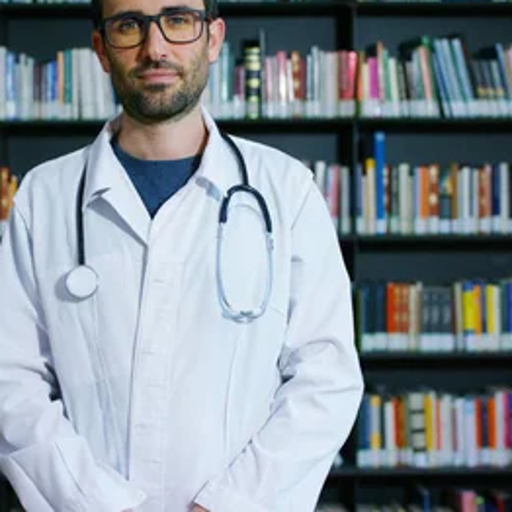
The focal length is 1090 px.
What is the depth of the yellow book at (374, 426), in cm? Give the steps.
Edge pixels: (374, 394), (374, 450)
Actual size ≈ 19.2 cm
Size in the image = 450 - 394 = 56 px
Distance = focal length × actual size / size in the image = 1090 × 19.2 / 56 = 373.7 cm
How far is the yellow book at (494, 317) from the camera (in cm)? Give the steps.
Edge pixels: (493, 284), (493, 350)
Actual size ≈ 22.9 cm
Size in the image = 350 - 284 = 66 px
Distance = focal length × actual size / size in the image = 1090 × 22.9 / 66 = 378.2 cm
